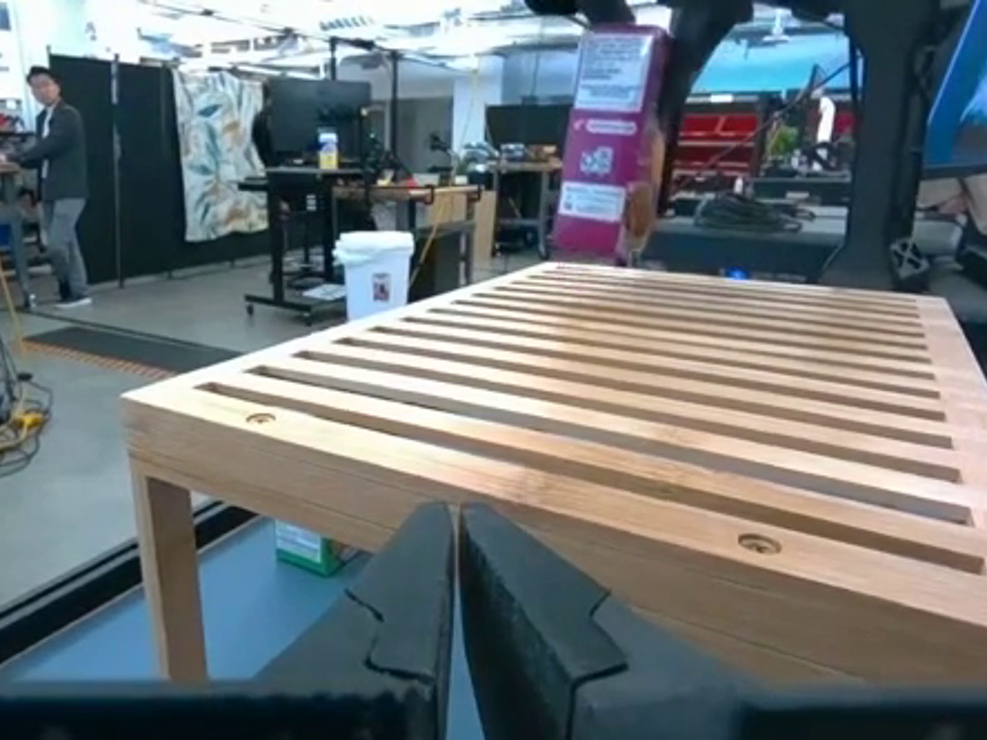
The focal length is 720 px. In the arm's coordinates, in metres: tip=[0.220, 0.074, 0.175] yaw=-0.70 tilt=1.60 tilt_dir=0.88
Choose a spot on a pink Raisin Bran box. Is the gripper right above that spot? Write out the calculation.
Pink Raisin Bran box: at (616, 136)
Spot straight below the gripper: (447, 656)
Gap right in the picture ≈ 0.117 m
Gap up in the picture ≈ 0.343 m
Picture right, in the arm's axes = (cos(yaw), sin(yaw)) = (cos(-0.70), sin(-0.70)) = (0.765, -0.644)
Picture up, in the arm's axes = (-sin(yaw), cos(yaw)) = (0.644, 0.765)
Move = gap right * picture right + gap up * picture up = 0.117 * (0.765, -0.644) + 0.343 * (0.644, 0.765) = (0.310, 0.187) m
New position = tip + move = (0.220, 0.074) + (0.310, 0.187) = (0.530, 0.261) m
Distance to move = sqrt(0.310^2 + 0.187^2) = 0.362 m
Lined up (within 0.02 m)? 0.362 >= 0.02, so no
